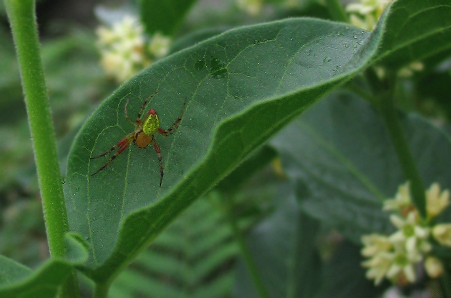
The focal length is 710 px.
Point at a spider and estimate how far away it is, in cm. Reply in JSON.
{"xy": [143, 134], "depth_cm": 10.1}
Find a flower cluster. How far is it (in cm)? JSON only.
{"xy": [129, 48], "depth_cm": 15.9}
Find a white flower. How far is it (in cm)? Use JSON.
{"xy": [408, 231], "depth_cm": 12.0}
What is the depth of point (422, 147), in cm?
12.9
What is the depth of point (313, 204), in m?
0.13
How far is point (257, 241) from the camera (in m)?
0.16
